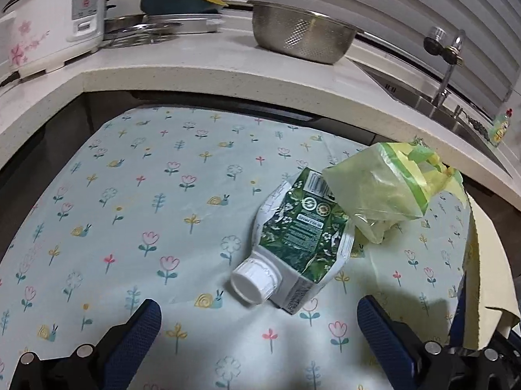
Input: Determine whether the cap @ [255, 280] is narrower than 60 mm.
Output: yes
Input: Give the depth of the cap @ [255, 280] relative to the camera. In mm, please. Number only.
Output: 139
